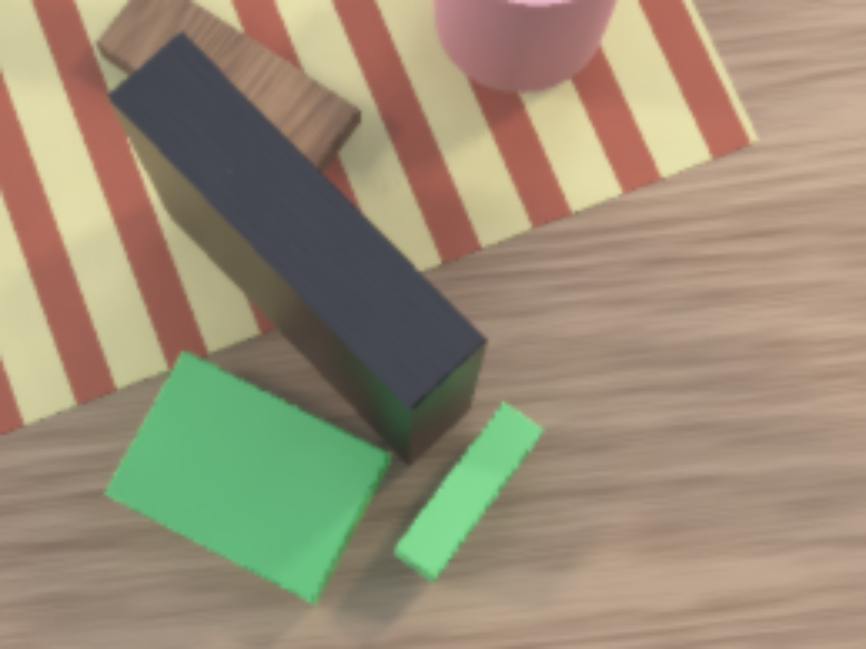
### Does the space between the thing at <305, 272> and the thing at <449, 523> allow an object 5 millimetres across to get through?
Yes.

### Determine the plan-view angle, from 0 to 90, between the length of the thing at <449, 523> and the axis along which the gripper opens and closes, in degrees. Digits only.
54

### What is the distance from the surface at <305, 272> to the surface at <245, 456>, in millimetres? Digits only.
101

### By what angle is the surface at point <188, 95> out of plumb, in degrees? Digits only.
90

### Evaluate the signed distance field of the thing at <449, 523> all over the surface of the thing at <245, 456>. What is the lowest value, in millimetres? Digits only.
18

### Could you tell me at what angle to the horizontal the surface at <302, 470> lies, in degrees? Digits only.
0

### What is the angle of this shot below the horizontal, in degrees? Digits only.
74

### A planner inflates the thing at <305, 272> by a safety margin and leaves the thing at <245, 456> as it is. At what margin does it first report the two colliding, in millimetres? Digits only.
4

